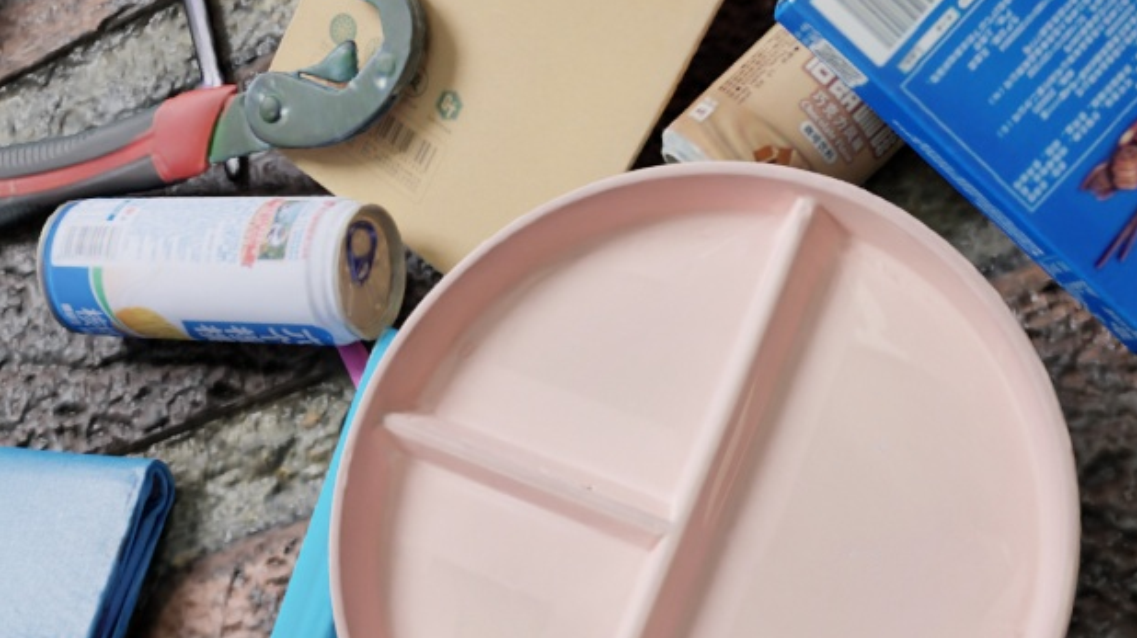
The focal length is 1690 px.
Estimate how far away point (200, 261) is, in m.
0.606
